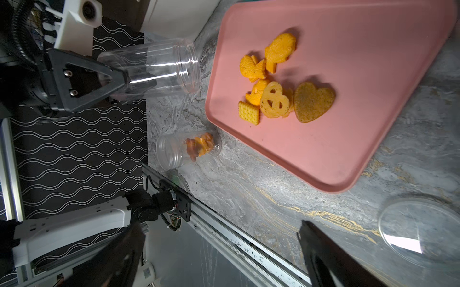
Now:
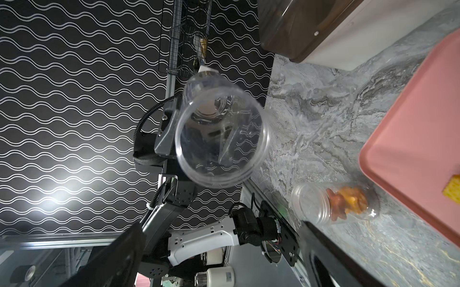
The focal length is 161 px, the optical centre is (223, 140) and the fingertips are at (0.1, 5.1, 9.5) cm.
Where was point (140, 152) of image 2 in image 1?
out of view
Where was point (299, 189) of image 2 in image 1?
[162, 143]
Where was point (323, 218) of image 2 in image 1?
[175, 160]
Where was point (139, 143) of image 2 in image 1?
out of view
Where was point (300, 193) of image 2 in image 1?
[164, 146]
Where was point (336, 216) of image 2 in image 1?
[194, 157]
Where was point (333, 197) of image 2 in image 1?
[188, 143]
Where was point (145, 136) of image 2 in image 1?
out of view
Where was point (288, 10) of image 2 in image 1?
out of view
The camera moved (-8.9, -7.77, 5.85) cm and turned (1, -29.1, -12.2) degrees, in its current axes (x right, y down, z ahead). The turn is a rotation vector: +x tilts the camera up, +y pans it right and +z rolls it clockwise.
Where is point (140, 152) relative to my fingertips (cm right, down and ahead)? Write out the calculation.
Same point in image 1: out of view, so can't triangulate
Estimated depth ≈ 28.5 cm
Right of the camera ≈ -14.6 cm
Down from the camera ≈ 1.9 cm
Offset = (right, down, depth) - fingertips = (-14.6, 1.9, 28.5) - (0.1, 5.1, 9.5) = (-14.7, -3.2, 19.0) cm
Between the fingers? no
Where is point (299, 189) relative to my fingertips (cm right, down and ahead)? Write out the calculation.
Same point in image 1: (162, 143)
Lens distortion: small
Corrected for the turn = (162, 143) rotated by (-1, 29.1, 12.2) degrees = (246, 142)
Parallax in x = 246 - 299 = -53 px
Pixels from centre = 246 - 223 = 23 px
Depth = (focal length · move right - pixels from centre · move ahead) / parallax = (161 · (-8.9) - 23 · 5.85) / (-53) = (-1432.9 - 134.55) / (-53) = -1567.45 / (-53) = 29.6 cm
Right of the camera ≈ 14.1 cm
Down from the camera ≈ 8.4 cm
Offset = (right, down, depth) - fingertips = (14.1, 8.4, 29.6) - (0.1, 5.1, 9.5) = (14.0, 3.3, 20.1) cm
Between the fingers? no
